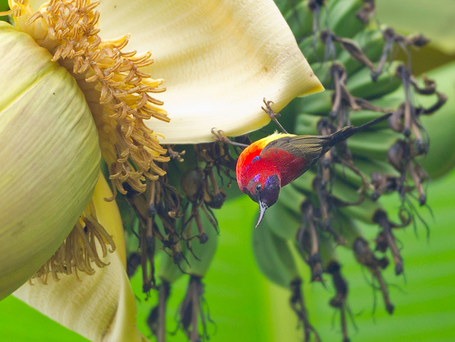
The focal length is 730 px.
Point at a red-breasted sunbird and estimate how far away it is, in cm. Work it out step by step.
Pixel: (285, 160)
Opposite edges: (238, 185), (391, 113)
Span in the image = √((391 - 238)² + (185 - 113)²) = 169 px
Actual span ≈ 11.0 cm
Depth = focal length × actual span / span in the image = 730 × 11.0 / 169 = 47.5 cm
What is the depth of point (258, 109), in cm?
57.1
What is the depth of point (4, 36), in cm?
54.1
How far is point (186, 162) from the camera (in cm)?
64.5
